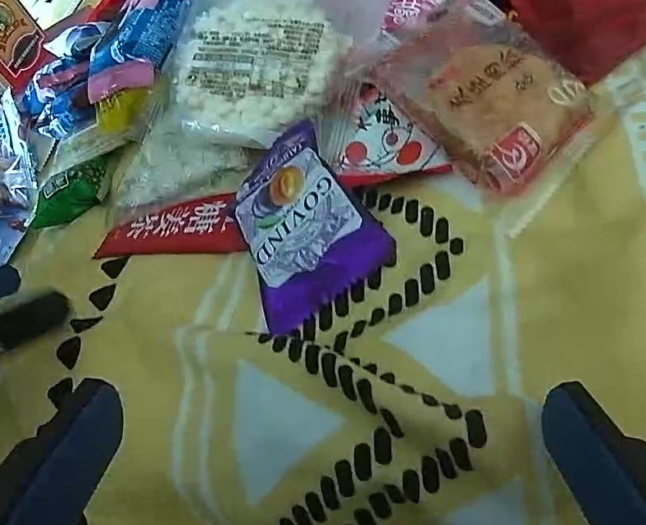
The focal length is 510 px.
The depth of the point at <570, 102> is 15.8 cm.
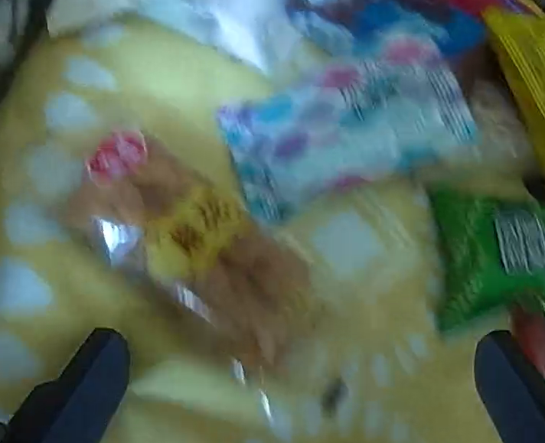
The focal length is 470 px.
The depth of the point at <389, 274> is 13.4 cm.
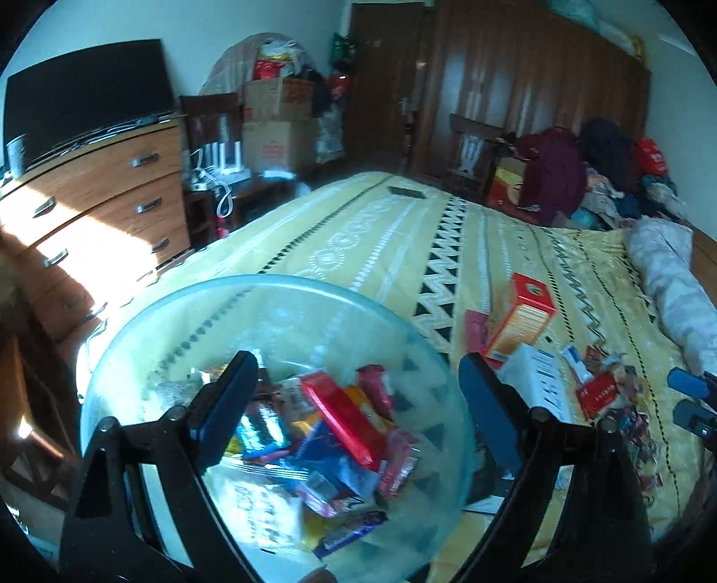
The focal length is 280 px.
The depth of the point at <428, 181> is 193.9 cm.
